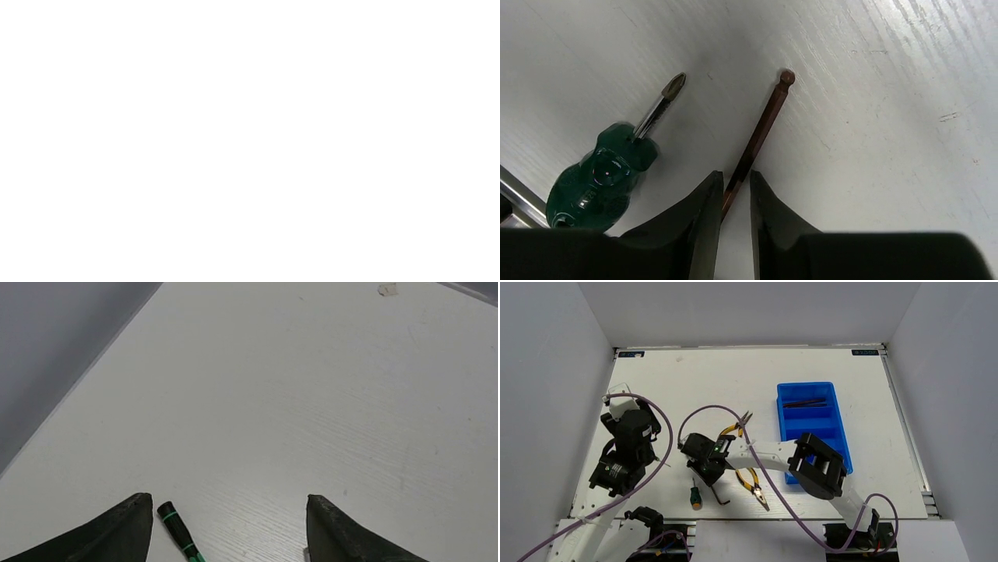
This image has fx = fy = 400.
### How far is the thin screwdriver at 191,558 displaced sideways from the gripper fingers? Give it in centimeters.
left 4.3 centimetres

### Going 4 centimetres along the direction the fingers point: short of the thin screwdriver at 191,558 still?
yes

